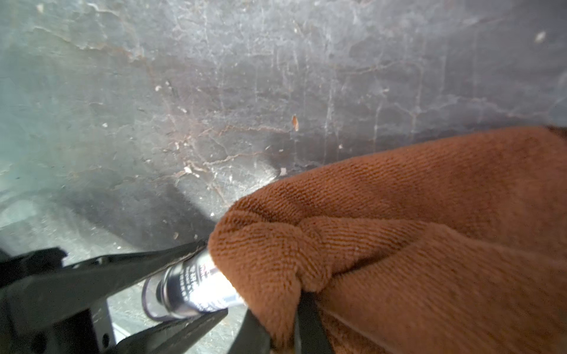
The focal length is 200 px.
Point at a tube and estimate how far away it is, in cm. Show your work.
Position in the image: (190, 285)
Endpoints: (173, 265), (198, 315)
Size in the image = sqrt((198 - 173)**2 + (315 - 265)**2) = 56 px
Physical size ~ 3.1 cm
Distance from the camera = focal length * physical size / size in the image = 200 * 3.1 / 56 = 11.1 cm
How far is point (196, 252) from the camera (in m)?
0.125
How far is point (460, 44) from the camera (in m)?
0.073
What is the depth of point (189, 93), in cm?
11.2
